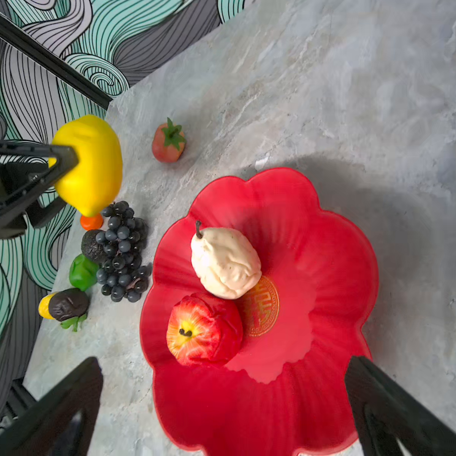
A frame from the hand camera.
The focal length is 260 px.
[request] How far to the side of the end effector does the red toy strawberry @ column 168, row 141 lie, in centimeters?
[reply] 8.7 cm to the left
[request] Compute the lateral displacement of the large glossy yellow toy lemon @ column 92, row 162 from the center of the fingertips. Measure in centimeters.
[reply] 11.4 cm to the left
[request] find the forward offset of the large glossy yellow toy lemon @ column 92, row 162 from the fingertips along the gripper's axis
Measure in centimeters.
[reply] approx. 16.3 cm
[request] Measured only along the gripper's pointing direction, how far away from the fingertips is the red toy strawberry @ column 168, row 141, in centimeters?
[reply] approx. 37.0 cm
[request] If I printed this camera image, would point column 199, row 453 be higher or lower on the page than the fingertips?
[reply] lower
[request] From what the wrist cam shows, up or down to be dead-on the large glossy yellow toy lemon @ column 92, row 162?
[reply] up
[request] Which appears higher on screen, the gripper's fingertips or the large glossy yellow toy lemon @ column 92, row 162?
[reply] the large glossy yellow toy lemon @ column 92, row 162
